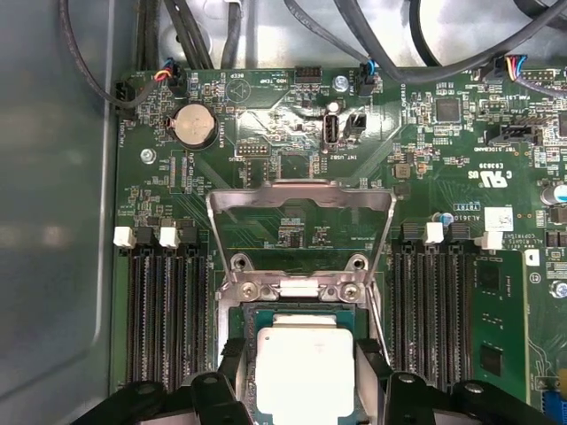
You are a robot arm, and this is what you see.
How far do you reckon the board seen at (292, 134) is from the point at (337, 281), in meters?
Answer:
Roughly 0.073 m.
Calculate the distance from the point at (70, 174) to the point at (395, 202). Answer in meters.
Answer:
Roughly 0.143 m.
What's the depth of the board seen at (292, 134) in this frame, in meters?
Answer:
Roughly 0.171 m.
